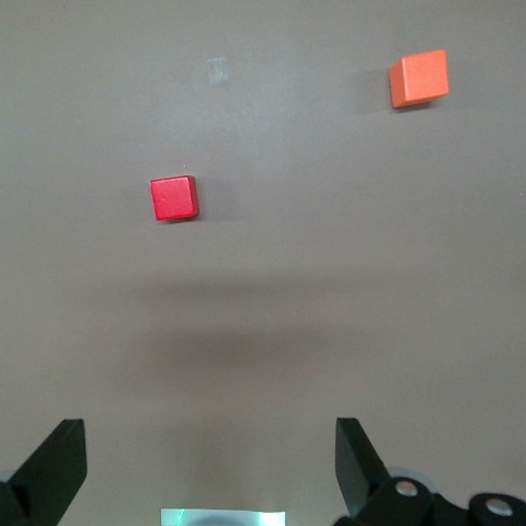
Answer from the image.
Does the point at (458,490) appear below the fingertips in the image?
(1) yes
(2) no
1
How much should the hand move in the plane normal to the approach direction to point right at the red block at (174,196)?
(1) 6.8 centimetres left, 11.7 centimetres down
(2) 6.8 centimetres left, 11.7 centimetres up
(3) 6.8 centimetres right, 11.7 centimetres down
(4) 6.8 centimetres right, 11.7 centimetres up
2
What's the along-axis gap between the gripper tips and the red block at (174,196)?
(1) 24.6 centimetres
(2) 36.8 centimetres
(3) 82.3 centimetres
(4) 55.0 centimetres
2
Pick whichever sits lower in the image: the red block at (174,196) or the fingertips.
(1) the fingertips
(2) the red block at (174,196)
1
